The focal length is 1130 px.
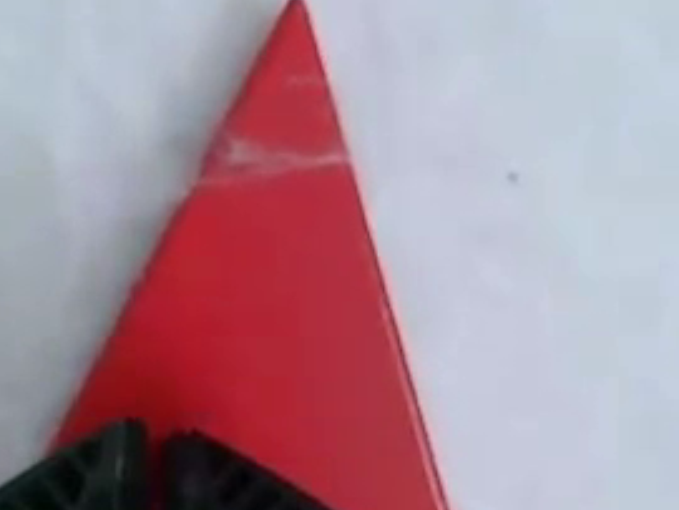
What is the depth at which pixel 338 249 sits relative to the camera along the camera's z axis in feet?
0.41

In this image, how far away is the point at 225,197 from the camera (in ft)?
0.40

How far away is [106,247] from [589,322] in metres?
0.05

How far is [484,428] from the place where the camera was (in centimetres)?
13.1

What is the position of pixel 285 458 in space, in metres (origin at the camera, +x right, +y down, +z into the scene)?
(-0.006, 0.023, 0.128)

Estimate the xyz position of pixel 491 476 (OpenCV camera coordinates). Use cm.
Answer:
(1.7, 2.5, 13.2)

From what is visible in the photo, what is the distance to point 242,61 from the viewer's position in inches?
4.73

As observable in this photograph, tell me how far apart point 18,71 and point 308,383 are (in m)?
0.05

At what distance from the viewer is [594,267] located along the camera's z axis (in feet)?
0.42

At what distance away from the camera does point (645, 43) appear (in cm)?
12.6

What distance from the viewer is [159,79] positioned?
0.12 m

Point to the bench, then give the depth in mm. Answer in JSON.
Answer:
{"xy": [632, 74], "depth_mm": 126}

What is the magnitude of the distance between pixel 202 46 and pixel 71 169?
0.02 metres

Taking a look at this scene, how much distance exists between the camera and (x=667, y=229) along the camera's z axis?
0.425 ft

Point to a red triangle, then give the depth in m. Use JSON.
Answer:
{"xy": [275, 300], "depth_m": 0.125}

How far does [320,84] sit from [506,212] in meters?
0.03
